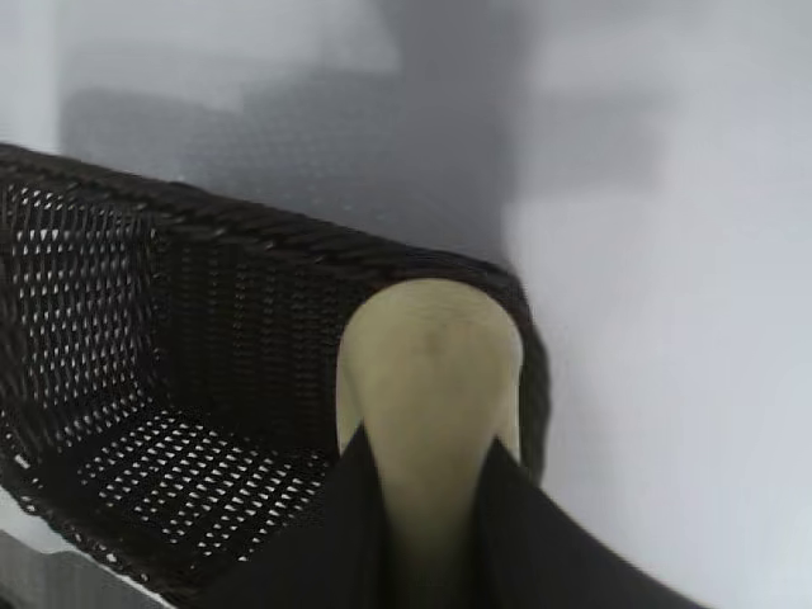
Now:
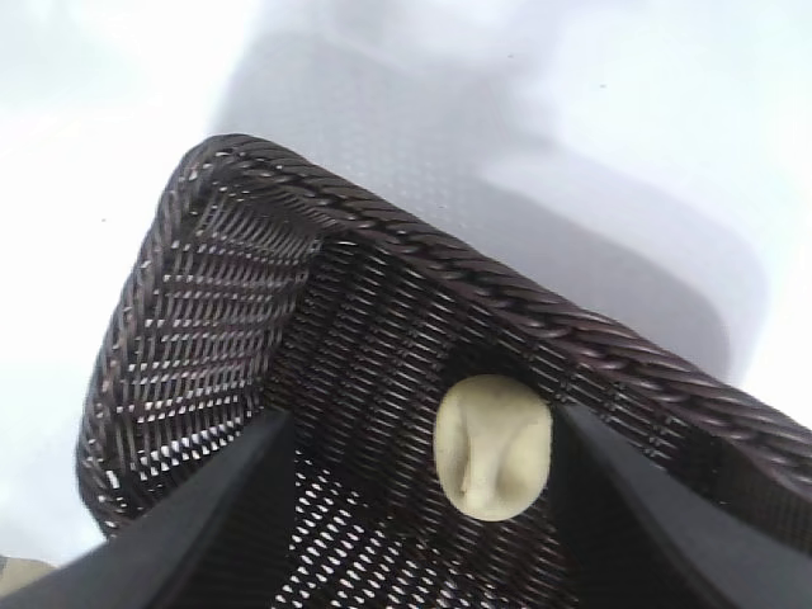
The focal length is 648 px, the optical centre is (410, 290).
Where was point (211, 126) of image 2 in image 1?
hidden
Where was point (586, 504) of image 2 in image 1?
on the gripper
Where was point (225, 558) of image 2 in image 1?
on the gripper
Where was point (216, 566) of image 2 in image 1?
on the gripper
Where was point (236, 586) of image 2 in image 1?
on the gripper
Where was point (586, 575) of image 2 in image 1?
on the gripper
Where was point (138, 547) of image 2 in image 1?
on the gripper
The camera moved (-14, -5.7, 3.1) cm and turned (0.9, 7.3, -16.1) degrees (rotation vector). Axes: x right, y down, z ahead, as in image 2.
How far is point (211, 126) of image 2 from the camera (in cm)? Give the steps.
In image 1: hidden, so can't triangulate
Estimated depth ≈ 38.4 cm
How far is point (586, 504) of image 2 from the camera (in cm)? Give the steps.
In image 1: it moves with the camera, so can't triangulate
Estimated depth ≈ 10.1 cm
